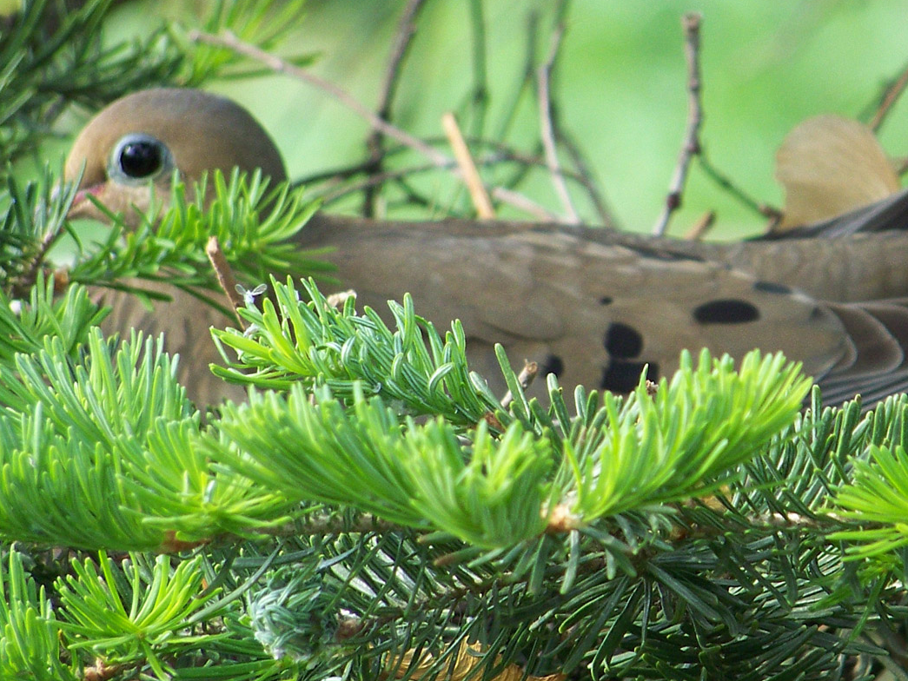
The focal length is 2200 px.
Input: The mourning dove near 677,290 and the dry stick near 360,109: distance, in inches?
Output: ~3.0 inches.
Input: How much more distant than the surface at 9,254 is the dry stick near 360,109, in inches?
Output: ~4.7 inches.
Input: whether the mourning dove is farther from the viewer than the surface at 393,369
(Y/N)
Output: Y.
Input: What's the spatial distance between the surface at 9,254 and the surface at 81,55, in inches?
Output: ~3.8 inches.
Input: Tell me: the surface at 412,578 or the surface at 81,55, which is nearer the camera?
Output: The surface at 412,578.
